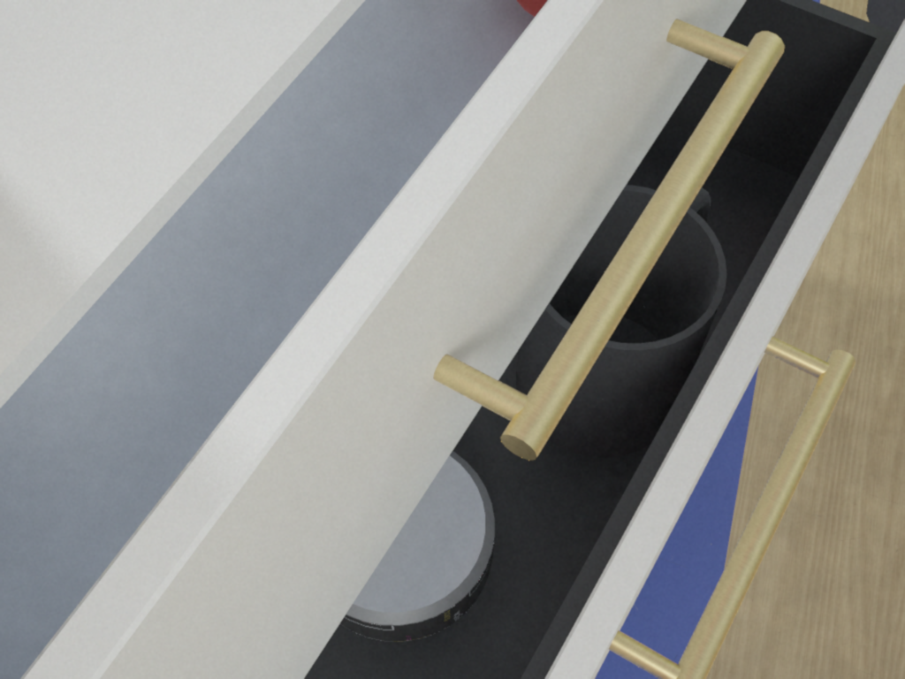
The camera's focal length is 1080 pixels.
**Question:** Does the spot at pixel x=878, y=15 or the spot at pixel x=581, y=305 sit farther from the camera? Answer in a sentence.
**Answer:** For the spot at pixel x=878, y=15 versus the spot at pixel x=581, y=305, the deeper object is the spot at pixel x=878, y=15.

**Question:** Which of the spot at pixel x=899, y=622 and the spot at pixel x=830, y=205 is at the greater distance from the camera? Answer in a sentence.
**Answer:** Ranking the spot at pixel x=899, y=622 and the spot at pixel x=830, y=205 by depth, the farther comes out as the spot at pixel x=899, y=622.

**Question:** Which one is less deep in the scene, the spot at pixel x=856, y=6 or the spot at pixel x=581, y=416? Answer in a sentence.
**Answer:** Comparing the spot at pixel x=856, y=6 and the spot at pixel x=581, y=416, the smaller distance from the camera belongs to the spot at pixel x=581, y=416.

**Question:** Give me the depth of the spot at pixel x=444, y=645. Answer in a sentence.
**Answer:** Measured from the camera, the spot at pixel x=444, y=645 is 46.8 centimeters away.

